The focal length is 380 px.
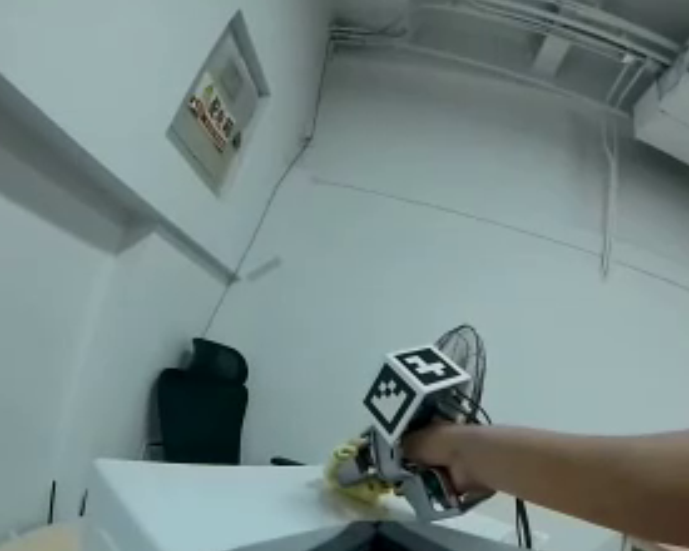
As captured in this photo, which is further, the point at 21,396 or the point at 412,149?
the point at 412,149

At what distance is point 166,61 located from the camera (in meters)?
0.999

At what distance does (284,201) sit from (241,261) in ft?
1.355

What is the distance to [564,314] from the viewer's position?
175.8 centimetres

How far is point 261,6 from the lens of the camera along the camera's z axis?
1.365 meters

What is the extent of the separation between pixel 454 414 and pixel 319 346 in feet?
4.818

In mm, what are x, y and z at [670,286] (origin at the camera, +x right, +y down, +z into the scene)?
(1868, -4, 1771)

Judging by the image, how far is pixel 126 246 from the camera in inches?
46.90

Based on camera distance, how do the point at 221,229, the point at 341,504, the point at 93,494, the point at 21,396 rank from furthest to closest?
the point at 221,229
the point at 21,396
the point at 341,504
the point at 93,494

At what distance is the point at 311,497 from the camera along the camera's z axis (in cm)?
39.3

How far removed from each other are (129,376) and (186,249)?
51.2 centimetres

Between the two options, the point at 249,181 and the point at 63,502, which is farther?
the point at 249,181

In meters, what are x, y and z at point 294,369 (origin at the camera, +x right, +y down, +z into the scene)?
(-0.242, 0.442, 1.753)

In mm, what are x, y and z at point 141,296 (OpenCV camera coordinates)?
(-689, 56, 1215)

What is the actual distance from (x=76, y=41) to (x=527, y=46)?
7.857 feet

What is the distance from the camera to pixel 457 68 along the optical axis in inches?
85.97

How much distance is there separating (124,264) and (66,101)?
0.580 meters

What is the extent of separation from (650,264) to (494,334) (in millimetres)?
1081

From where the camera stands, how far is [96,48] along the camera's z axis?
0.755 metres

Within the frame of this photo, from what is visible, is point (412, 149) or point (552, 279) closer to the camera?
point (552, 279)

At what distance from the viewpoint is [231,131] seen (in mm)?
1511

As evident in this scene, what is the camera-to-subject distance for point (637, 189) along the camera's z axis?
76.35 inches

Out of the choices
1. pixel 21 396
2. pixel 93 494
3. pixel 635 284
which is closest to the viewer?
pixel 93 494
